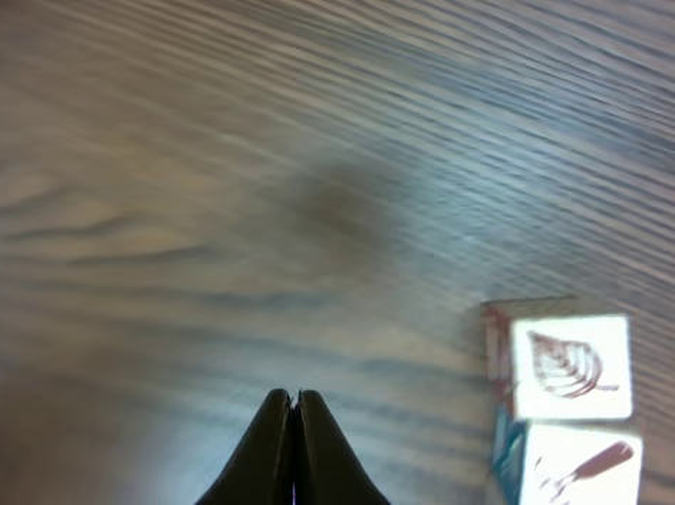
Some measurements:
How far forward is the leaf drawing near (565, 360), measured from the fingertips along where the gripper points (inches)? Leave out the unit.
Answer: 1.3
The leaf drawing near (565, 360) sits on which side of the fingers, left or right?
Answer: right
